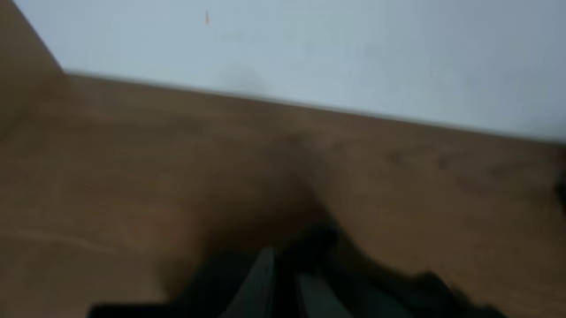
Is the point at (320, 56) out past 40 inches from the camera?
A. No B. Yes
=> A
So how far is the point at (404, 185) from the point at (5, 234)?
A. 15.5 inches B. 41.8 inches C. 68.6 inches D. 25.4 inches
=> D
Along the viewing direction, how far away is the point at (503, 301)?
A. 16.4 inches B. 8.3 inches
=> A
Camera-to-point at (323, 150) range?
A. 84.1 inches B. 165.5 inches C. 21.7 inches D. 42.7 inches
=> C
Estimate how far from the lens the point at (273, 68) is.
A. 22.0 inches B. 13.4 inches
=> A
